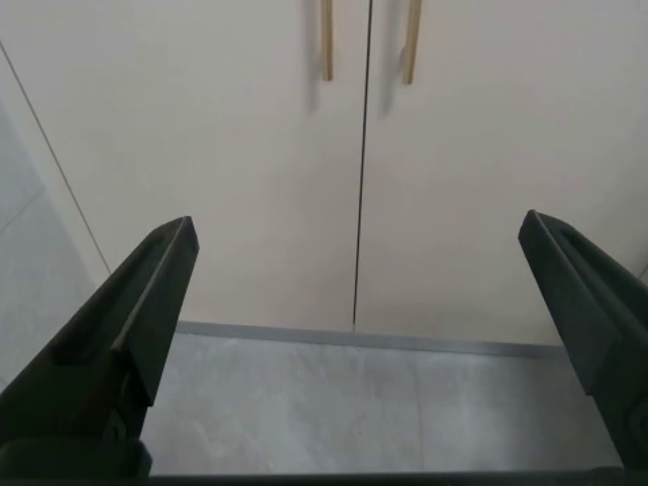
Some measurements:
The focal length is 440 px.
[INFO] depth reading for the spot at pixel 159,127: 0.51 m
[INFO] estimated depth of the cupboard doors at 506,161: 0.49 m
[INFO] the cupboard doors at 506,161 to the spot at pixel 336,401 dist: 0.49 m
